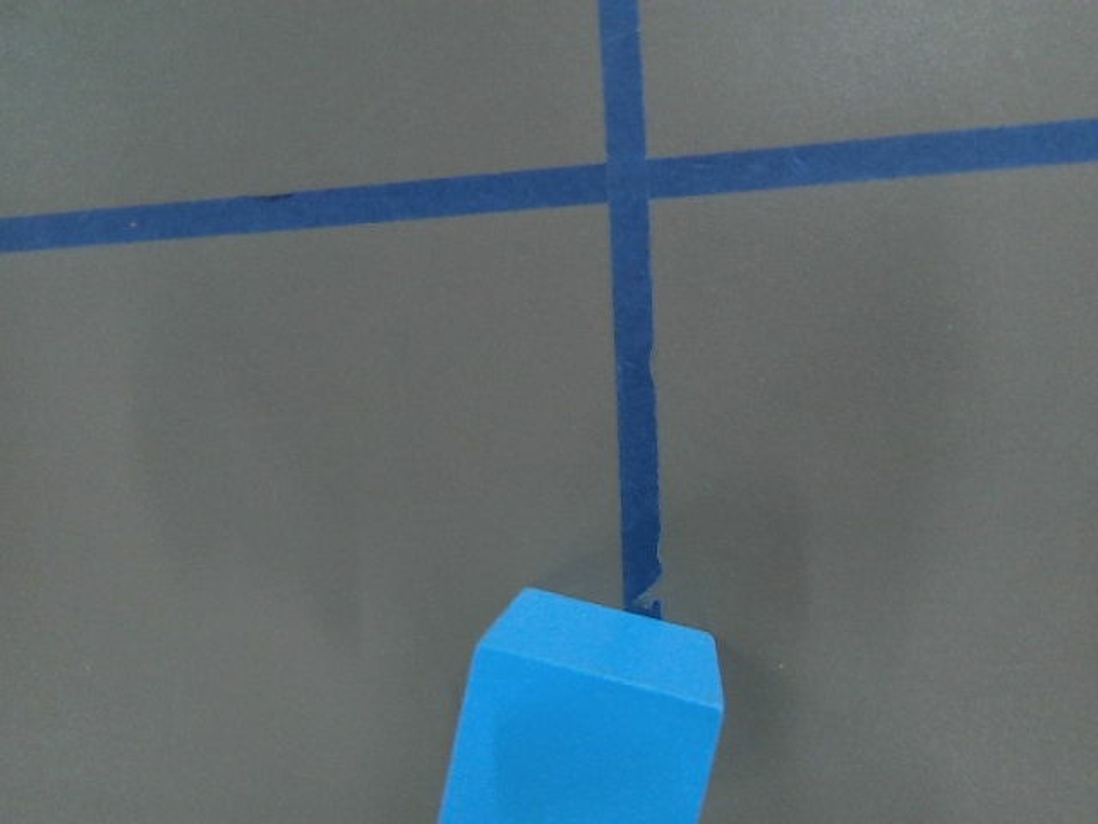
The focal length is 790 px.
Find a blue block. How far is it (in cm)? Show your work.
Pixel: (592, 711)
Opposite edges: (465, 701), (713, 756)
Size in the image = √((713 - 465)² + (756 - 701)²) = 254 px
Physical size ≈ 4.6 cm
Depth = focal length · physical size / size in the image = 790 · 4.6 / 254 = 14.3 cm
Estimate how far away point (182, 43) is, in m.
0.215
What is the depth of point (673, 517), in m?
0.198
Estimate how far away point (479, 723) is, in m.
0.147
